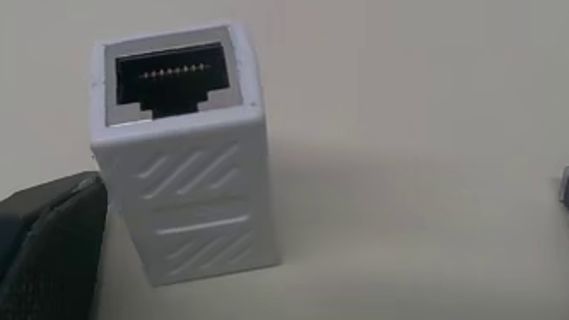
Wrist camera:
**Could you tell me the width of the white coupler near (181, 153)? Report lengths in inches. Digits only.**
0.8

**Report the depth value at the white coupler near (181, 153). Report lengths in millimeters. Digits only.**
84

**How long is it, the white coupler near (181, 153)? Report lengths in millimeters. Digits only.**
37

